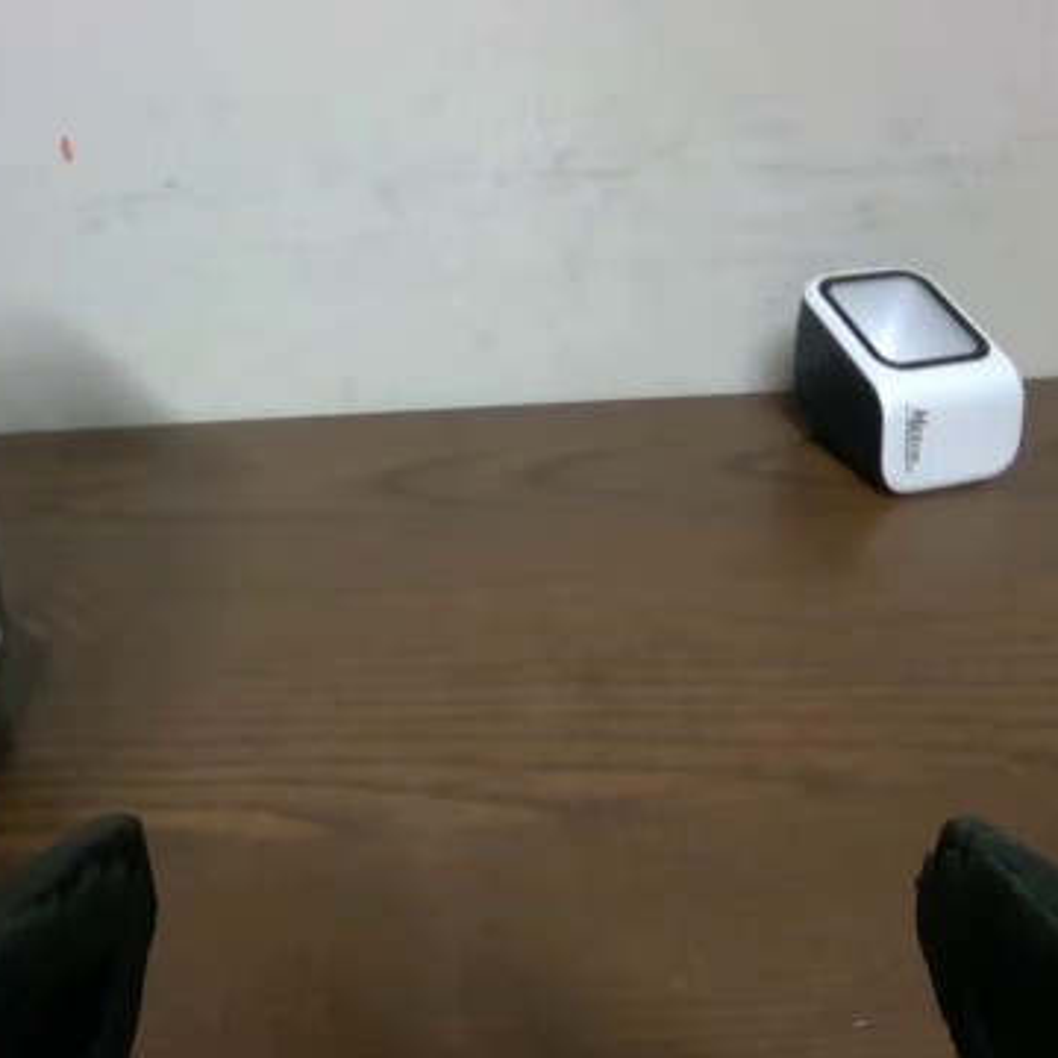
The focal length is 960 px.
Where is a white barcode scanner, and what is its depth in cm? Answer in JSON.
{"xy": [912, 395], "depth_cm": 47.9}
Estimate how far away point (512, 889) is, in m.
0.298
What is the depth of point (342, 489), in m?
0.533
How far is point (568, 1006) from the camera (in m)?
0.264
